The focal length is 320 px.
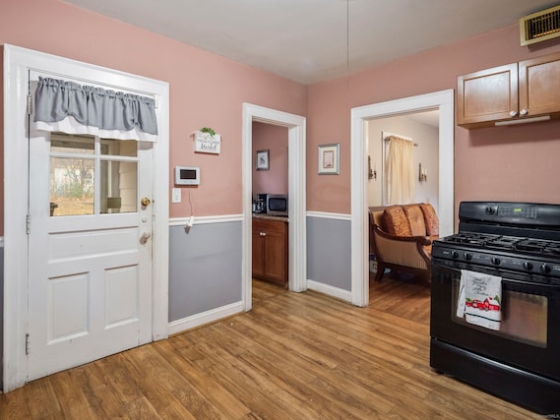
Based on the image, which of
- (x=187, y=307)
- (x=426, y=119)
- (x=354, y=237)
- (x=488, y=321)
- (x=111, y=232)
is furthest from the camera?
(x=426, y=119)

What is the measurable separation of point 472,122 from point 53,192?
3.04 metres

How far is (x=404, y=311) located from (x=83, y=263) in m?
2.99

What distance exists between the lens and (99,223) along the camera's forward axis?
7.64 feet

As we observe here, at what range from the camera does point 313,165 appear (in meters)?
3.91

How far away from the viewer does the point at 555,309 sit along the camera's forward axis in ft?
5.87

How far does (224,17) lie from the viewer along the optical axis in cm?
238

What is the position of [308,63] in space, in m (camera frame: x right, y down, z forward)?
(0.28, -1.48, 3.27)

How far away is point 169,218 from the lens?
2706 millimetres

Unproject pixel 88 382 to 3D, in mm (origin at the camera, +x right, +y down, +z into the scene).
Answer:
(-1262, 1130, 2072)

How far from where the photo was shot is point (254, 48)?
291 centimetres

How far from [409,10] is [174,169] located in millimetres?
2156

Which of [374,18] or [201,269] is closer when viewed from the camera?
[374,18]

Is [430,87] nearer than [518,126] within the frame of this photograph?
No

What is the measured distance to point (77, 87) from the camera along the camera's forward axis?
2.14 metres

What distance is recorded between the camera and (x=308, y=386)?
208cm

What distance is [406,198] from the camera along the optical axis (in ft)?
18.5

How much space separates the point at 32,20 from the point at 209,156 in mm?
1525

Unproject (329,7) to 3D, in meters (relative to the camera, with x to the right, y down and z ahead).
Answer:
(0.34, -1.42, 2.27)

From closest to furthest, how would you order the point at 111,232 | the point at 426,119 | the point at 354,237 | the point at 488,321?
1. the point at 488,321
2. the point at 111,232
3. the point at 354,237
4. the point at 426,119

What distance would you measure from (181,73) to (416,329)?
308 cm

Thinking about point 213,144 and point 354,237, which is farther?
point 354,237

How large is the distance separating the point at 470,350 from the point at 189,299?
7.17 ft
